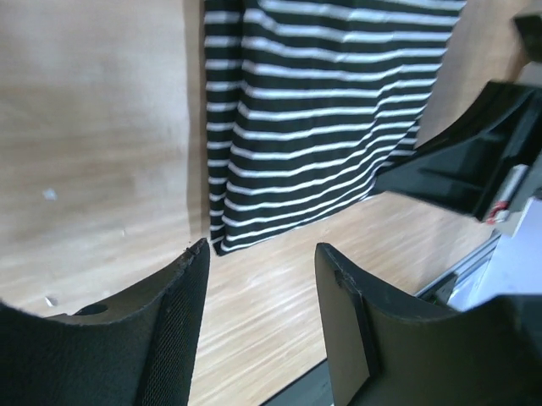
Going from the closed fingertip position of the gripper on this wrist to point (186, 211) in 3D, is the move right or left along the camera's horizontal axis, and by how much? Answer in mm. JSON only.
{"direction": "left", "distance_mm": 44}

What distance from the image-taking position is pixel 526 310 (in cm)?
3.4

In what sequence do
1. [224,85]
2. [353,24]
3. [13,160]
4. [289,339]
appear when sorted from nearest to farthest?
[13,160], [224,85], [353,24], [289,339]

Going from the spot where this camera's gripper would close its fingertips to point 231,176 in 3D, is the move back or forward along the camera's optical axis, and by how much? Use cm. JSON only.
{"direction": "forward", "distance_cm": 3.3}

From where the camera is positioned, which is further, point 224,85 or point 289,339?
point 289,339

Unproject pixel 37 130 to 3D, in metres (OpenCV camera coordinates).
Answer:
(-0.089, -0.028, 0.126)

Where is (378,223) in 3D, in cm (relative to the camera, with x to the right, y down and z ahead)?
(10.8, 1.9, 33.4)

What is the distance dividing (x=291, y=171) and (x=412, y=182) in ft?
0.395

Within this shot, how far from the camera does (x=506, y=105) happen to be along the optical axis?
22.8cm

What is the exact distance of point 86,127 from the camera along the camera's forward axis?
13.6 centimetres

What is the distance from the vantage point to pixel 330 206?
0.249 m

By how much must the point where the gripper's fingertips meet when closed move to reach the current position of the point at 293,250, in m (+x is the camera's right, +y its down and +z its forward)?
(0.020, 0.018, 0.112)

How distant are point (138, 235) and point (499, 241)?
0.782 metres

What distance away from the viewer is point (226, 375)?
27.2cm

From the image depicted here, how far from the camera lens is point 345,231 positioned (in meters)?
0.299

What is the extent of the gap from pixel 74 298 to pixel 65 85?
10.0cm

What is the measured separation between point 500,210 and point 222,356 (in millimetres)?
239

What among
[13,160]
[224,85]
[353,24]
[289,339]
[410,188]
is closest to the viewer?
[13,160]

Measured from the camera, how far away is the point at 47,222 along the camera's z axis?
0.141 m

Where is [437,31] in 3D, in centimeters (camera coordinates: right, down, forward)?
(11.9, -12.4, 23.6)

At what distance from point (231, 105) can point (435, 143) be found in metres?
0.177

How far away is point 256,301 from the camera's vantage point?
0.257 meters

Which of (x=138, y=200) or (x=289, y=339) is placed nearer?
(x=138, y=200)

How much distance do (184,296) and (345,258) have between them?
0.055 meters

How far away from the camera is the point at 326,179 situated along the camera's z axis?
228 millimetres

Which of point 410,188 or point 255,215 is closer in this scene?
point 255,215

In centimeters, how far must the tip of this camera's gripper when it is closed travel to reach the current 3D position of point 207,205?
5.7
